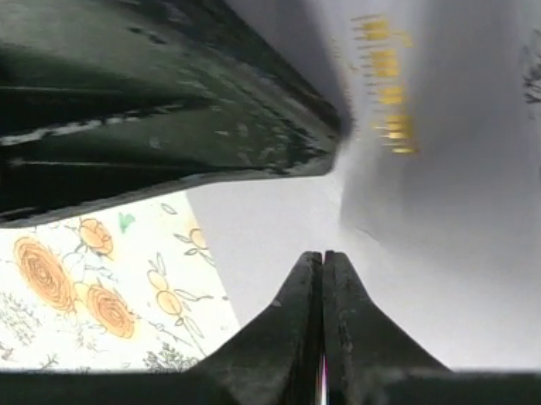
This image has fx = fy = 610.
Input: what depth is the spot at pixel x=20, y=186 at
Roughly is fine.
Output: 13 cm.
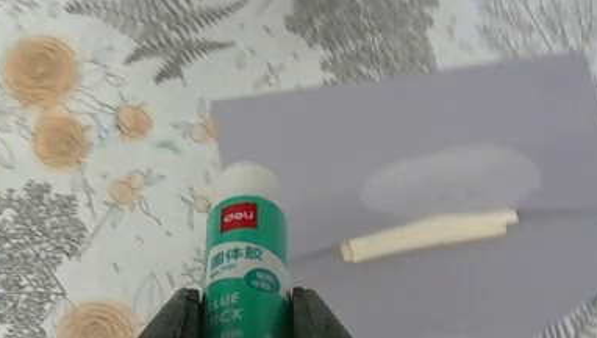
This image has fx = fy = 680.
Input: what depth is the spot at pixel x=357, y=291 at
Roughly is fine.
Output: 35 cm.
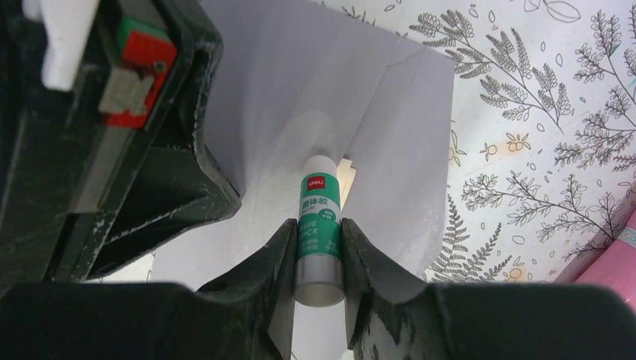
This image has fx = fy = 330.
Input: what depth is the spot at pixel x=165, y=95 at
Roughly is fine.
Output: 6 cm.
